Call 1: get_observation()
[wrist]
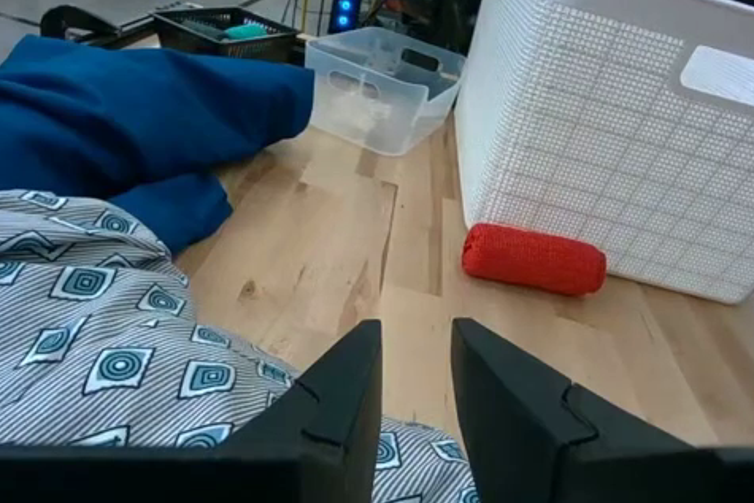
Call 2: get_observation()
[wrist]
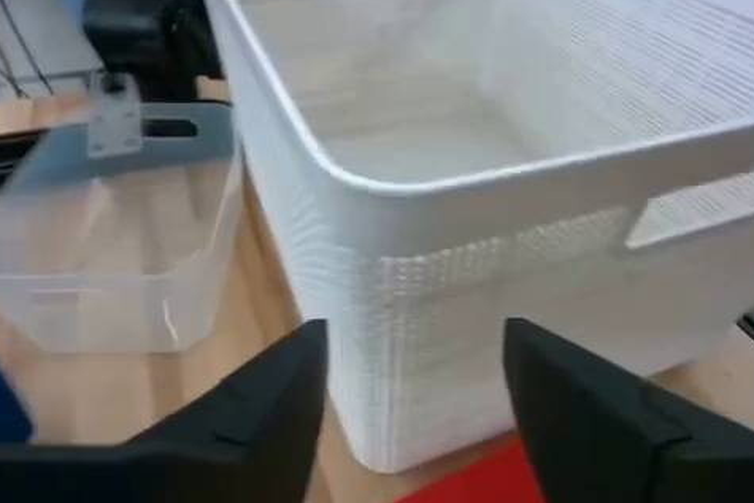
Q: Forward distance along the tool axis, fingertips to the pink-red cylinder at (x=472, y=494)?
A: Approx. 9.7 cm.
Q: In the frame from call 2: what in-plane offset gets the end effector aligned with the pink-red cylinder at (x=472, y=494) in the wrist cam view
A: 3.8 cm to the right and 14.3 cm down.
